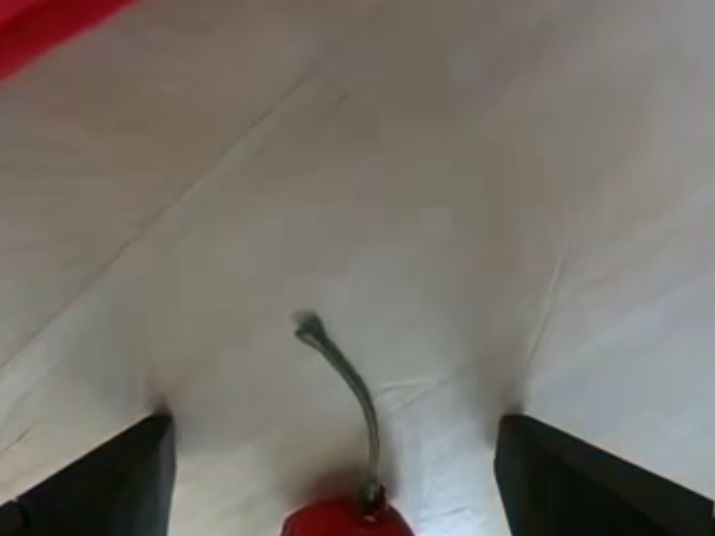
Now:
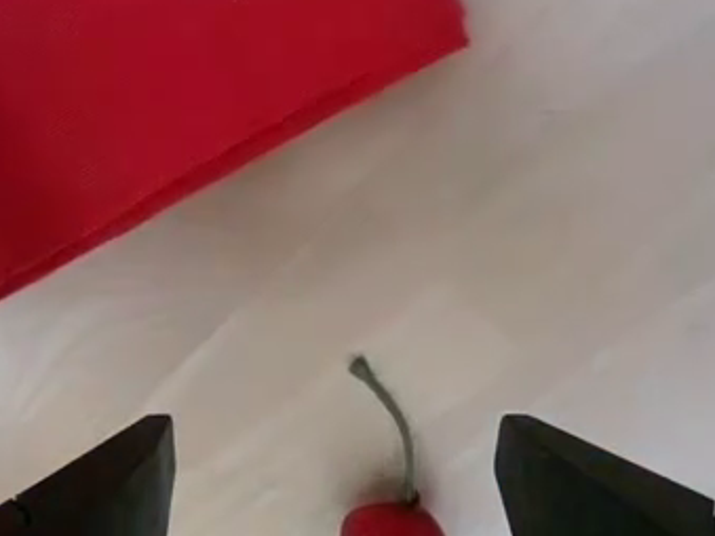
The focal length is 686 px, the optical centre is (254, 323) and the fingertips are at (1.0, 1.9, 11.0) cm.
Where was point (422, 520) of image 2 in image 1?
[390, 525]
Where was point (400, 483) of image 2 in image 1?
[360, 476]
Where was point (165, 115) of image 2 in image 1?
out of view
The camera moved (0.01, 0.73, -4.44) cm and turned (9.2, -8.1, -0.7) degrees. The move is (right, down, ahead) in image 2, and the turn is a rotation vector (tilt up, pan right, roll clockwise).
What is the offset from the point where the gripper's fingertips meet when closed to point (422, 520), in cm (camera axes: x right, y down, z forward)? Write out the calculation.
In image 1: (390, 525)
Lens distortion: small
With the camera's turn undone = (390, 525) rotated by (-9.2, 8.1, 0.7) degrees = (504, 666)
Parallax in y = 666 - 520 = 146 px
Pixels from centre = 666 - 323 = 343 px
Depth = (focal length * move down - pixels from centre * move ahead) / parallax = (686 * 0.73 - 343 * (-4.44)) / 146 = (500.78 - (-1522.92)) / 146 = 2023.7 / 146 = 13.9 cm
Right of the camera = (x - centre x) * depth / focal length = (422 - 254) * 13.9 / 686 = 3.4 cm
Down from the camera = (y - centre y) * depth / focal length = (520 - 323) * 13.9 / 686 = 4.0 cm
Offset = (right, down, depth) - fingertips = (3.4, 4.0, 13.9) - (1.0, 1.9, 11.0) = (2.4, 2.1, 2.9) cm
Between the fingers? no
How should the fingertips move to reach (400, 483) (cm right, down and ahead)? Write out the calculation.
In image 1: (360, 476)
Lens distortion: small
With the camera's turn undone = (360, 476) rotated by (-9.2, 8.1, 0.7) degrees = (468, 607)
Parallax in y = 607 - 483 = 124 px
Pixels from centre = 607 - 323 = 284 px
Depth = (focal length * move down - pixels from centre * move ahead) / parallax = (686 * 0.73 - 284 * (-4.44)) / 124 = (500.78 - (-1260.96)) / 124 = 1761.74 / 124 = 14.2 cm
Right of the camera = (x - centre x) * depth / focal length = (400 - 254) * 14.2 / 686 = 3.0 cm
Down from the camera = (y - centre y) * depth / focal length = (483 - 323) * 14.2 / 686 = 3.3 cm
Offset = (right, down, depth) - fingertips = (3.0, 3.3, 14.2) - (1.0, 1.9, 11.0) = (2.0, 1.4, 3.2) cm
Between the fingers? no
